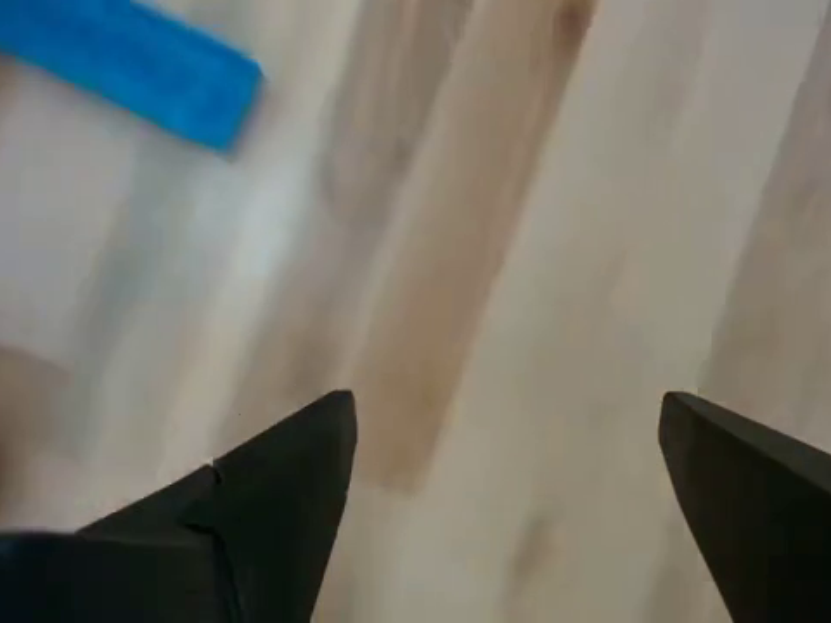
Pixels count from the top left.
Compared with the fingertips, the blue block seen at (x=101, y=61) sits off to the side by 12.7 cm to the left.
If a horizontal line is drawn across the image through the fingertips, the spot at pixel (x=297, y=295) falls above it.
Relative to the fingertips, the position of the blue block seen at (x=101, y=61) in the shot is higher.
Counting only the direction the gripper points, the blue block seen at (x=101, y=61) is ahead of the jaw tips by 9.6 cm.
